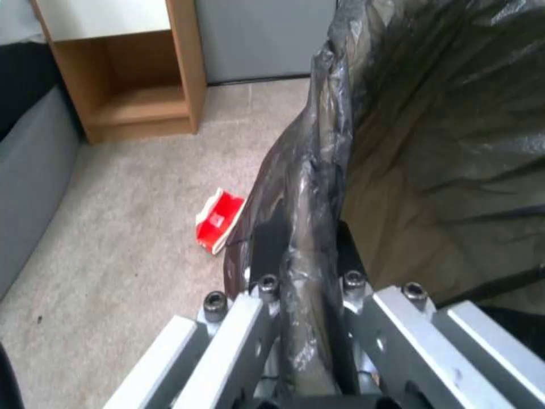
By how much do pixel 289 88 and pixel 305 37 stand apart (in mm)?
171

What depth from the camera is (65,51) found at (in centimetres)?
86.1

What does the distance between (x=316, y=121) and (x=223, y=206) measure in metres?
0.618

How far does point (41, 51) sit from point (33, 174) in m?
0.289

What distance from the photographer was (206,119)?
3.489ft

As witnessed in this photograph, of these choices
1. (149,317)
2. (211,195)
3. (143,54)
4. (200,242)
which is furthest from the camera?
(143,54)

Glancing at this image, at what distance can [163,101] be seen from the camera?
104.5cm

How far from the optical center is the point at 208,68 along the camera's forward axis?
1207 millimetres

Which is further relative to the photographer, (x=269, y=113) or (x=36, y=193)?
(x=269, y=113)

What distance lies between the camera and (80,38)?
81.9 centimetres

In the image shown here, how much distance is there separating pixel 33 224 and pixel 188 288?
446 mm

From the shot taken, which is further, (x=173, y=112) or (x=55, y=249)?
(x=173, y=112)

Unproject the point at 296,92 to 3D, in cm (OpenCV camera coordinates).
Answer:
(10.2, -35.4, 116.9)

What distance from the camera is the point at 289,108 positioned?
3.597ft

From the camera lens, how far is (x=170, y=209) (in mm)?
776

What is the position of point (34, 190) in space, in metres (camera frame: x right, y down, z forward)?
(-0.618, -0.028, 0.719)

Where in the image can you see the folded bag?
(397, 141)

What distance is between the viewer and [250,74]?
123.7 cm
